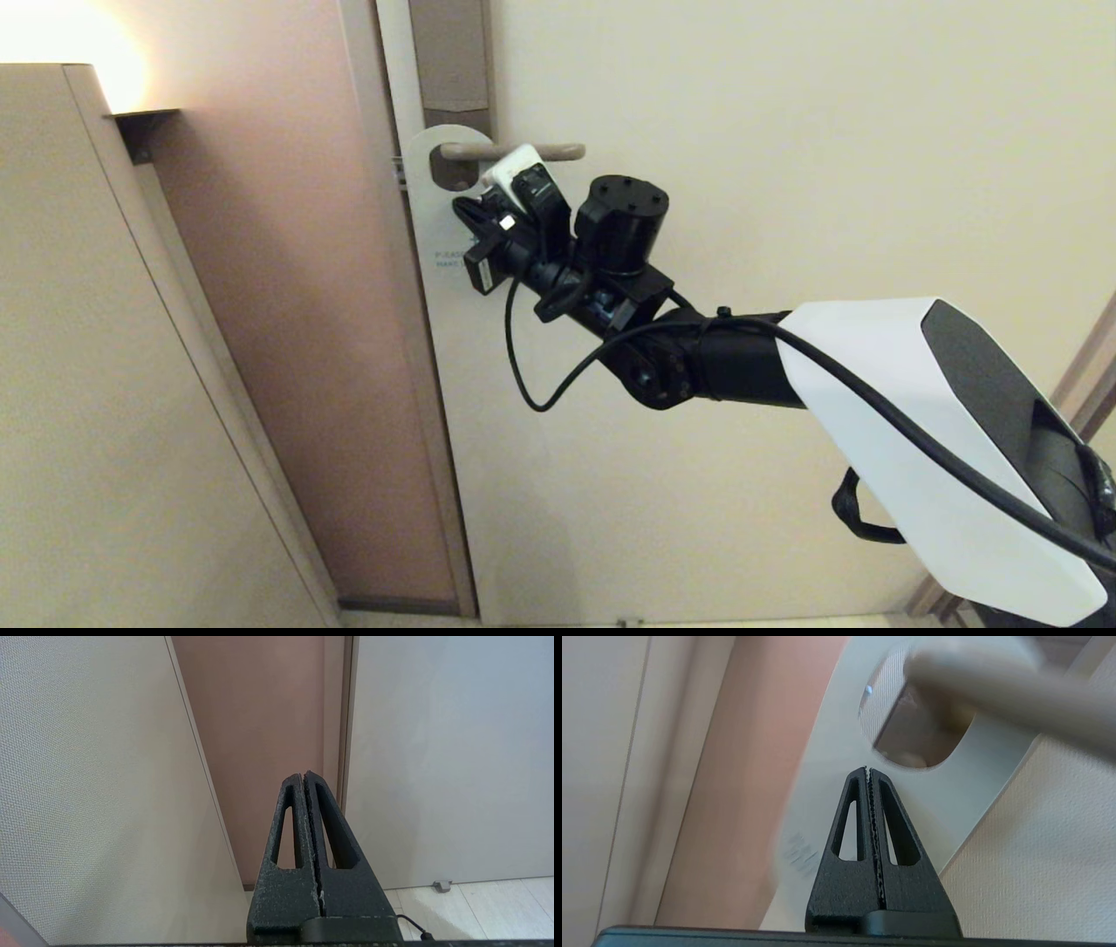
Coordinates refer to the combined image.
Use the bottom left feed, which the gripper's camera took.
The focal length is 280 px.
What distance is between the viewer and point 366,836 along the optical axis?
0.76m

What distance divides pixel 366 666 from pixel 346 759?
0.636 feet

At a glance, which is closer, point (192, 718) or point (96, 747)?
point (96, 747)

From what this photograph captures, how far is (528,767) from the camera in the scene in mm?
605

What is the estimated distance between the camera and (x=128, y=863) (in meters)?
0.30

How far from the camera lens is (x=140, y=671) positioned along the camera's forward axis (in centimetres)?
34.9

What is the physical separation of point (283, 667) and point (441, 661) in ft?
0.92

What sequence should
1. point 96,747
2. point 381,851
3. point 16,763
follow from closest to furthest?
point 16,763 → point 96,747 → point 381,851

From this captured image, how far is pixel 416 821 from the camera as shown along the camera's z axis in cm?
72.2

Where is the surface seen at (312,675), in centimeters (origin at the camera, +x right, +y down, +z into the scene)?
(7.1, -23.3, 55.3)

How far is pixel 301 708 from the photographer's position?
23.45 inches

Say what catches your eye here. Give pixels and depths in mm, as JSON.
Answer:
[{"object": "floor", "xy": [475, 904], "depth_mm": 838}]

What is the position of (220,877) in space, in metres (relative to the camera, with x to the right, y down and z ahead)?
(-0.126, 0.188, 0.632)

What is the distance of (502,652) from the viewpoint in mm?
471

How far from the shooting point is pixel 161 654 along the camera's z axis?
412 mm

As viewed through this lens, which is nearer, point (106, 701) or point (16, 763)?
point (16, 763)

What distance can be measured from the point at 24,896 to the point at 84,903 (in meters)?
0.05

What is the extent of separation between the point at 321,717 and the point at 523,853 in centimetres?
69.7
